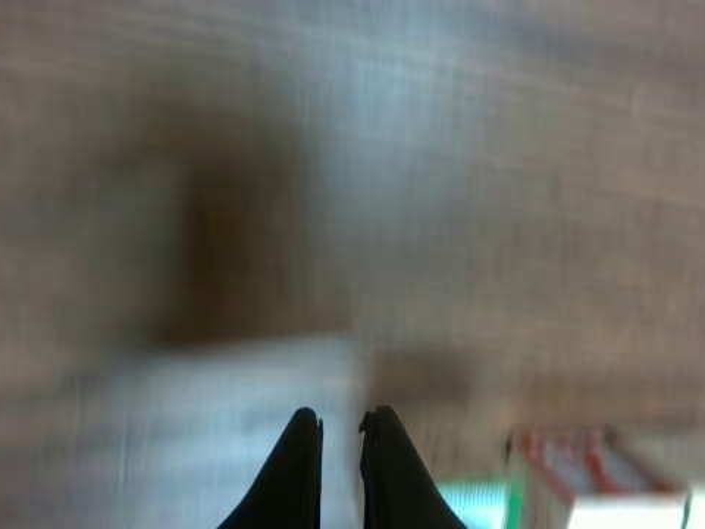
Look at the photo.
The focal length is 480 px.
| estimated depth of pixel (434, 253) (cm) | 12 |
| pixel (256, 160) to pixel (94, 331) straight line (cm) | 6 |
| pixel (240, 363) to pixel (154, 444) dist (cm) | 3 |
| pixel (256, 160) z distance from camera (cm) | 11 |
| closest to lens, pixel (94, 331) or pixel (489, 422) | pixel (94, 331) |
